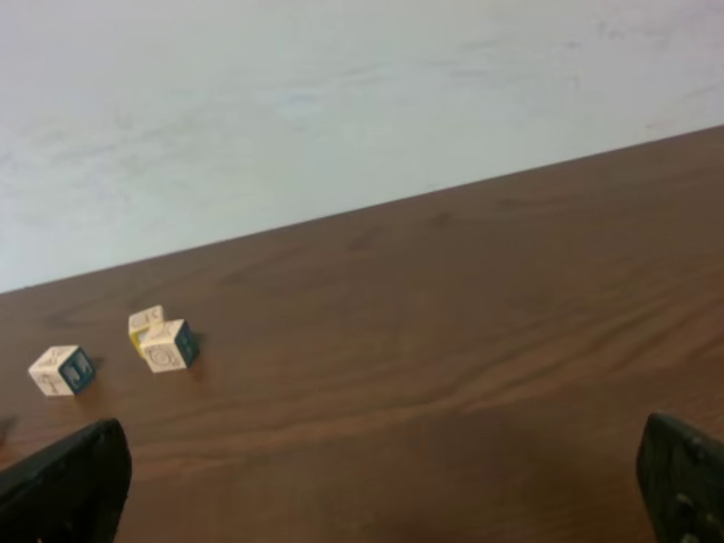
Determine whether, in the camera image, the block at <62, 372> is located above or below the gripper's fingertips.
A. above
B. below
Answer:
A
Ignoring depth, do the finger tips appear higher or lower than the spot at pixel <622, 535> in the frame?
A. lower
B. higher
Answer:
B
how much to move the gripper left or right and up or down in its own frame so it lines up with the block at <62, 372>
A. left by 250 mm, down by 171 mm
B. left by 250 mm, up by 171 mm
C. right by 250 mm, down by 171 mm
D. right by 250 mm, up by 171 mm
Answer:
A
